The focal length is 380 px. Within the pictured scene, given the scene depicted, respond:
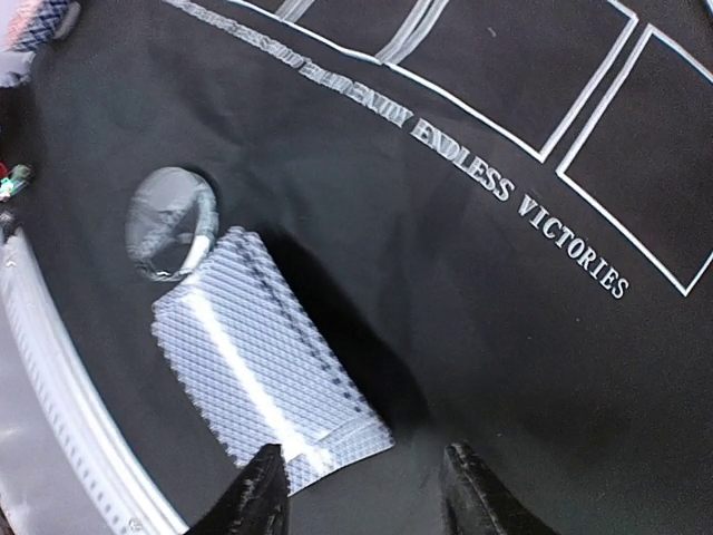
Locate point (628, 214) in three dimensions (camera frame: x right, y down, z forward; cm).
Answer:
(9.8, -1.8, 11.3)

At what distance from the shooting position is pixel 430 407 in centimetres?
13.5

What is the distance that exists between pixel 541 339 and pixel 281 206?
0.384ft

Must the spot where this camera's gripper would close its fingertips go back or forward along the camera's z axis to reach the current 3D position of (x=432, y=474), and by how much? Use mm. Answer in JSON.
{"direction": "forward", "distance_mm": 40}

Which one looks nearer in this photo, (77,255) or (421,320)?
(421,320)

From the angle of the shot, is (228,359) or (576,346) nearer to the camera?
(576,346)

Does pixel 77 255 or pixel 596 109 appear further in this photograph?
pixel 77 255

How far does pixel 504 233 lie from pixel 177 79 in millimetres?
198

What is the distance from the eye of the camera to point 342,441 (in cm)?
12.7

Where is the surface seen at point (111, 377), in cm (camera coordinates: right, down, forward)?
(-15.7, 7.1, 19.9)

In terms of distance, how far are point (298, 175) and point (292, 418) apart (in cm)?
9.9

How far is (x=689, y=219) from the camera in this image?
0.104 meters

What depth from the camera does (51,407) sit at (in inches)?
9.26

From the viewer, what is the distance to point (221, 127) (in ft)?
0.574

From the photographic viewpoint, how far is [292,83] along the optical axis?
0.162m

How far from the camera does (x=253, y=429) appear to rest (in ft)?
0.452

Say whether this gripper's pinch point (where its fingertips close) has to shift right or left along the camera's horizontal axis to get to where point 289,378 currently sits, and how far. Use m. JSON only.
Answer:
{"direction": "left", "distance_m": 0.027}

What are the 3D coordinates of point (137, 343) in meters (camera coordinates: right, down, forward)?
(-0.127, 0.045, 0.190)

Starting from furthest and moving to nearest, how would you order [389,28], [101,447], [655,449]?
[101,447] → [389,28] → [655,449]

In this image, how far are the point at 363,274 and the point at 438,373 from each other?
47 mm

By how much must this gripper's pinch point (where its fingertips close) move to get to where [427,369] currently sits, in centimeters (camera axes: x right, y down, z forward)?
(2.4, -1.4, 4.3)

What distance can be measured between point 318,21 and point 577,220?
0.148 m

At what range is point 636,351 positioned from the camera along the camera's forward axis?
0.110 m

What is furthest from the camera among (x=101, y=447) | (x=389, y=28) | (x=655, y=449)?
(x=101, y=447)

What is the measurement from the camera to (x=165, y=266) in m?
0.179

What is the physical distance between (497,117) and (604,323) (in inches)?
3.38

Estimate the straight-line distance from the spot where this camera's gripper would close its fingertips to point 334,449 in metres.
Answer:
0.039
